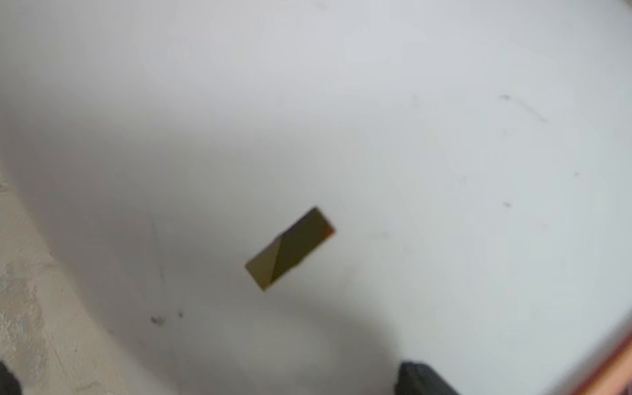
- Depth of the spot at (397,9) from the viewer? Use millimetres.
- ~117 millimeters.
- Does the gap between the lens and the spot at (395,350) exceed 80 millimeters? Reply YES or NO.
- YES.
- Distance, the spot at (461,332) to the spot at (127,5)? Use millimetres.
- ~108 millimeters.
- i need the depth for the spot at (127,5)
Use millimetres.
- ~109 millimeters.
- Compute the depth of the spot at (413,316) in camera coordinates. Use millimetres.
- ~106 millimeters.
- Tell me the distance between the camera and the spot at (446,107). Use millimetres.
- ~115 millimeters.
- How far back from the lens is the spot at (385,296)? Use millimetres.
- ~107 millimeters.
- How far from the camera would you say the spot at (461,332) is? Use millimetres.
- ~107 millimeters.
